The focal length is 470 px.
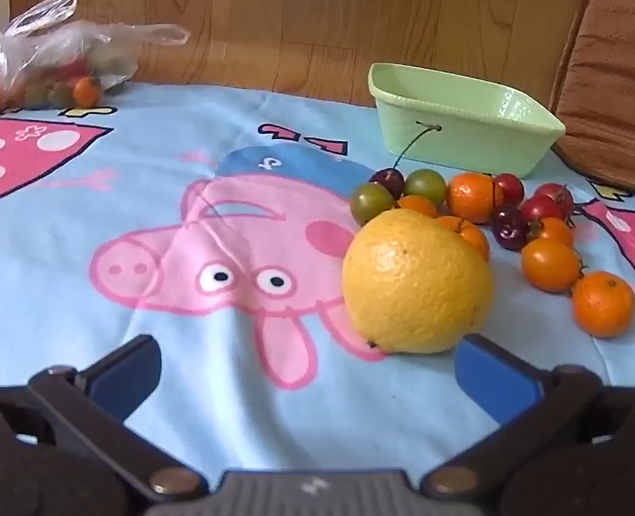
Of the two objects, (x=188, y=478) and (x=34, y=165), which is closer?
(x=188, y=478)

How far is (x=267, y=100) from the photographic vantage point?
0.49 meters

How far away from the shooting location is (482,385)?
0.397 ft

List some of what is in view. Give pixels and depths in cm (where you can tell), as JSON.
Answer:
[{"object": "cartoon-print tablecloth", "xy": [49, 238], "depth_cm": 23.5}, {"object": "large yellow citrus", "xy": [415, 282]}]

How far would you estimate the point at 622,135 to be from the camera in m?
0.40

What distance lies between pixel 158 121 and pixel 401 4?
1.059ft

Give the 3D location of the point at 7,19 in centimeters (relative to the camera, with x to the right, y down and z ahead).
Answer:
(-49.7, -37.2, 56.2)

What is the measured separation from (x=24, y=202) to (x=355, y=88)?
42.9cm

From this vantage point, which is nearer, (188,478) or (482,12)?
(188,478)

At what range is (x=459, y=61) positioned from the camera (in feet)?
1.76

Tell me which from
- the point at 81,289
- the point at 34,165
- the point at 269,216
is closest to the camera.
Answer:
the point at 81,289

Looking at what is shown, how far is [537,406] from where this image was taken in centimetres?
8.1

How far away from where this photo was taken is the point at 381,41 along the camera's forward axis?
53.8 cm

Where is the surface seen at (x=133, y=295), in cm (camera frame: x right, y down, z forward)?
(-8.0, 1.7, 19.5)

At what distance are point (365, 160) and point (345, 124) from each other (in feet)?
0.30

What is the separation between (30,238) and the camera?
23.5cm

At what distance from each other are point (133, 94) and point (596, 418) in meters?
0.58

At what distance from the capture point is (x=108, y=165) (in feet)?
1.08
